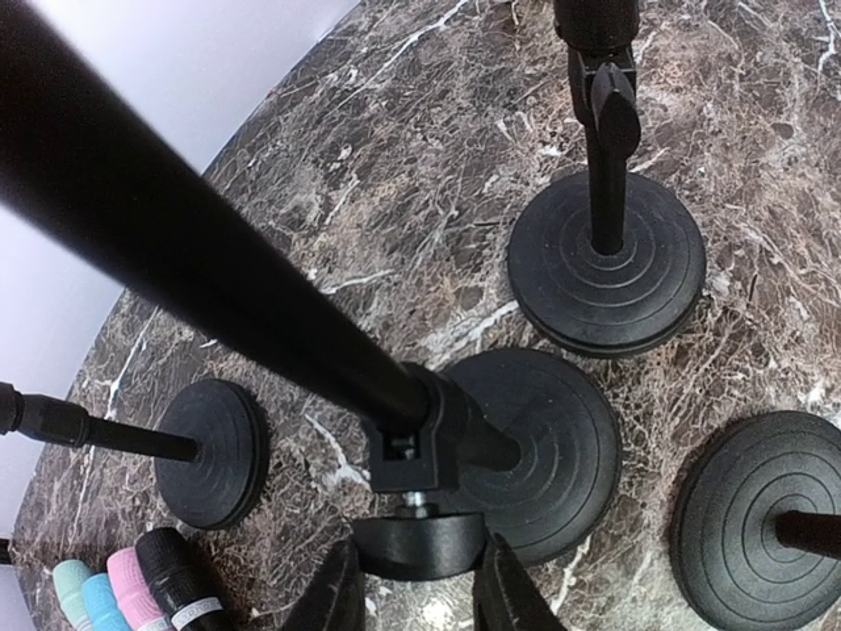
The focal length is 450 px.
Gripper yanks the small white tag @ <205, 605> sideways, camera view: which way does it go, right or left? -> right
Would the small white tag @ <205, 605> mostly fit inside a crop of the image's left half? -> yes
